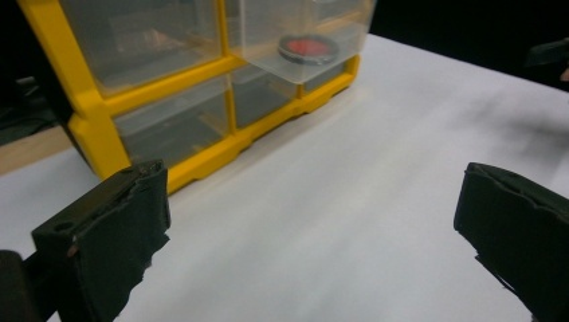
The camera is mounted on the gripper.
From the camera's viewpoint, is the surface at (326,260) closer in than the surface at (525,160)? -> Yes
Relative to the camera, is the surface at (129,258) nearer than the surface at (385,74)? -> Yes
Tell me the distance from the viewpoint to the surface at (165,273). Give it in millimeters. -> 243 mm
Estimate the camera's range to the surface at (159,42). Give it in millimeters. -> 229 mm
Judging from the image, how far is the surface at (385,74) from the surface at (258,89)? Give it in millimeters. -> 303 mm
